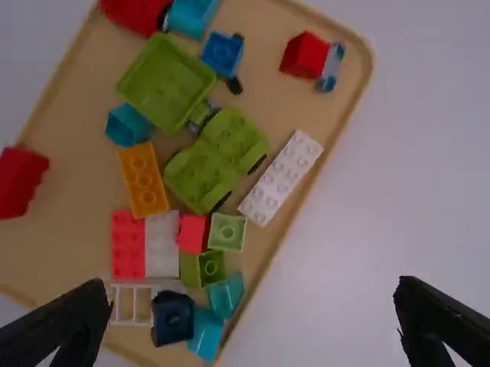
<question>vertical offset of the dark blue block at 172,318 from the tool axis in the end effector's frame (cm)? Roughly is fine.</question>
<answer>13 cm down</answer>
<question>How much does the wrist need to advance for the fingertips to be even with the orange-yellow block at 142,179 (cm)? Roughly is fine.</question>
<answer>about 18 cm</answer>
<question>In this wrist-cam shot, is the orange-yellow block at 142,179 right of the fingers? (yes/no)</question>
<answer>no</answer>
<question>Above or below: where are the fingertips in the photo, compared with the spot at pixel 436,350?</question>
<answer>above</answer>
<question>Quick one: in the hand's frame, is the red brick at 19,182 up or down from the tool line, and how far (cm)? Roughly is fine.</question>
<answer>4 cm down</answer>
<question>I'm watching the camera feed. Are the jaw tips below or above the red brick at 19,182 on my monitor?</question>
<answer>below</answer>
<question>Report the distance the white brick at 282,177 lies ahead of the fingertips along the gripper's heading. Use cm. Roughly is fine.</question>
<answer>about 19 cm</answer>
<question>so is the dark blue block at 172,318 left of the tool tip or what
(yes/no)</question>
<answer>yes</answer>
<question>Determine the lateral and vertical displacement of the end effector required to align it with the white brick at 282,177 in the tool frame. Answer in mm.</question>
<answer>28 mm right; 45 mm down</answer>
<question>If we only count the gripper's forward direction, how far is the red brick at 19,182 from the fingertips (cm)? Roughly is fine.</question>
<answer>about 17 cm</answer>
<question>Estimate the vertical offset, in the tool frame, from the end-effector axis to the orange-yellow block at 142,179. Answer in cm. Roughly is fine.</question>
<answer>4 cm down</answer>
